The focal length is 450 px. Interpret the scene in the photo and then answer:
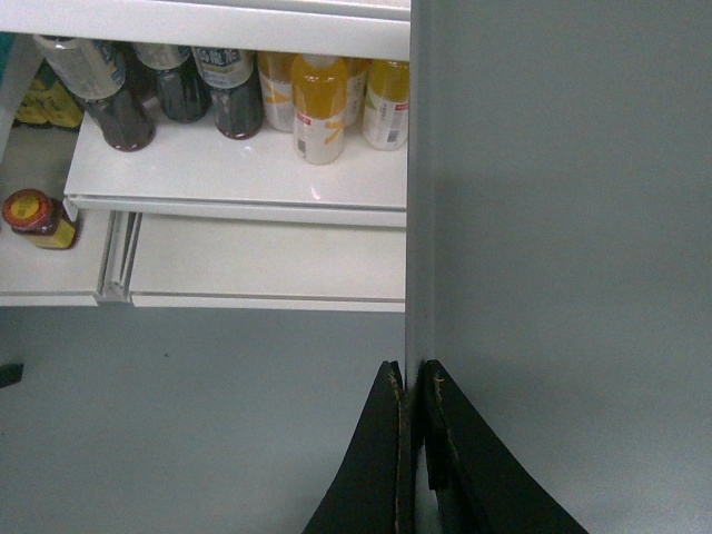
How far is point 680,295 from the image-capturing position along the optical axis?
0.116 meters

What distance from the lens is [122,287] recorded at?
793 mm

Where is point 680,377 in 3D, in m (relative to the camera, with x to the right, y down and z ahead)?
(0.079, 0.026, 0.112)

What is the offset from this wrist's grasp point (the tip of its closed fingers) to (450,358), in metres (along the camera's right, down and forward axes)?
(0.012, -0.002, 0.010)

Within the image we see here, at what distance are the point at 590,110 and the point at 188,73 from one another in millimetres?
514

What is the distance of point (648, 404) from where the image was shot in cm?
10.8

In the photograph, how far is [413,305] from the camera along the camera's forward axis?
0.316 feet

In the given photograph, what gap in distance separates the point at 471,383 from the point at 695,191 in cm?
8.7

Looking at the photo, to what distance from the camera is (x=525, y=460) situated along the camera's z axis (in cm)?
10.1

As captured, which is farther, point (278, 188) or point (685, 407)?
point (278, 188)

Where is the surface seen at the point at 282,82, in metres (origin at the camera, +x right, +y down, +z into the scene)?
(-0.099, -0.224, 0.518)

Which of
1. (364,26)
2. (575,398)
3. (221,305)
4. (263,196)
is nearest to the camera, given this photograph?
(575,398)

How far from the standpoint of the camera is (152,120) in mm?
608

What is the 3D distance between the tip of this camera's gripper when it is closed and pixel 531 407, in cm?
3.2

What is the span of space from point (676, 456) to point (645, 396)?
0.015 meters

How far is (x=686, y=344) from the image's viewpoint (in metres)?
0.114

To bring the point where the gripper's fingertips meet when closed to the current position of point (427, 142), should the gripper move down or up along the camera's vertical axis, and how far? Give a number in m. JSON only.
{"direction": "up", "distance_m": 0.059}

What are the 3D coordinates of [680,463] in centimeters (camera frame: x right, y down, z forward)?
(7.3, 4.4, 10.4)

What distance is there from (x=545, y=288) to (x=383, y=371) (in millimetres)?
51

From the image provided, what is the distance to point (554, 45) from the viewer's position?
5.39 inches

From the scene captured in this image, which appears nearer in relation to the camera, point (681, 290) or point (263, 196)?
point (681, 290)

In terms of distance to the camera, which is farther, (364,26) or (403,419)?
(364,26)

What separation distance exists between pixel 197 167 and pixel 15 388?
0.628m

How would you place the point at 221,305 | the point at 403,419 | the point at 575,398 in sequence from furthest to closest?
the point at 221,305 > the point at 575,398 > the point at 403,419

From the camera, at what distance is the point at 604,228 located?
0.119 metres

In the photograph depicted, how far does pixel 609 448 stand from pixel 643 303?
0.123ft

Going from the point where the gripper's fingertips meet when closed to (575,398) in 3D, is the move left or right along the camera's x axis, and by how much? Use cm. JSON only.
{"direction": "right", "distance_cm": 4.1}
